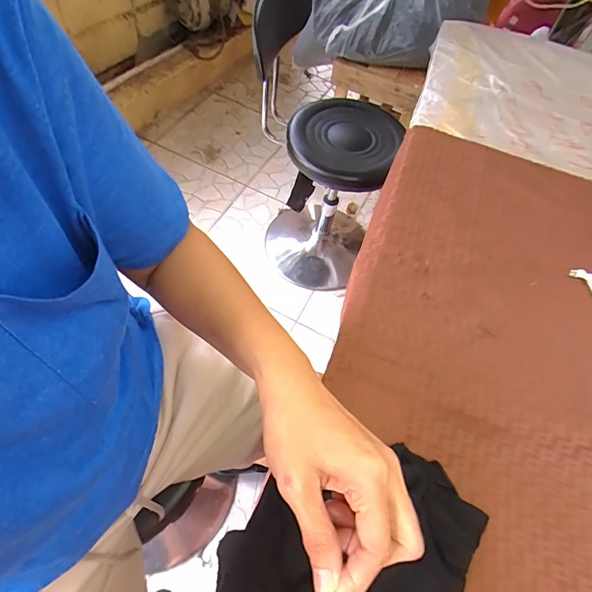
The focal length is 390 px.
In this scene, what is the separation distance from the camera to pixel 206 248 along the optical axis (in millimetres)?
380

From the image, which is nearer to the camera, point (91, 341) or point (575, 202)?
point (91, 341)

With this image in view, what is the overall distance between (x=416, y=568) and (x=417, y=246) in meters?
0.376

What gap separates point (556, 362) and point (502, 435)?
0.419 ft

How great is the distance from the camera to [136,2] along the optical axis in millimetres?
1473

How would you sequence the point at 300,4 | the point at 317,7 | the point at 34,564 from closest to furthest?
the point at 34,564 → the point at 300,4 → the point at 317,7

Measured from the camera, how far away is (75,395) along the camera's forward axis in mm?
285

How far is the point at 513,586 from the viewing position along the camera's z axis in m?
0.371

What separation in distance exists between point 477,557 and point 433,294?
0.288m

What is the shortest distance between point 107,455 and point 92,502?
1.64 inches

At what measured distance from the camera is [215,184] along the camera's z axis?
1475 millimetres

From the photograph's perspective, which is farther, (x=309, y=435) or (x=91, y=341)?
(x=91, y=341)

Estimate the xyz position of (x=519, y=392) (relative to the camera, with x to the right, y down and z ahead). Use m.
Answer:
(0.262, 0.114, 0.458)

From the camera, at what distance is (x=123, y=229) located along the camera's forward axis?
312 mm

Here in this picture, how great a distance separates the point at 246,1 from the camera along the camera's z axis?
1.690 m

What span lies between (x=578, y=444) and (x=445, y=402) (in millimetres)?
152

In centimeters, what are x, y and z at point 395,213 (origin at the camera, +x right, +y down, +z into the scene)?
(14.7, -12.1, 57.5)

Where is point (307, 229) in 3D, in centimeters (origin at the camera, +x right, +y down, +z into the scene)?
(4.1, -22.9, 135.2)

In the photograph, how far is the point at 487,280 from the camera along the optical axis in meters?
0.543

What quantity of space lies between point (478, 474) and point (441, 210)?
1.217ft

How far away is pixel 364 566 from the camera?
0.221 meters

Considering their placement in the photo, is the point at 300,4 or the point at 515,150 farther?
the point at 300,4

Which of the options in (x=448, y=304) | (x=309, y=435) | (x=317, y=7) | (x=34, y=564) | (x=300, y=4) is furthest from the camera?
(x=317, y=7)
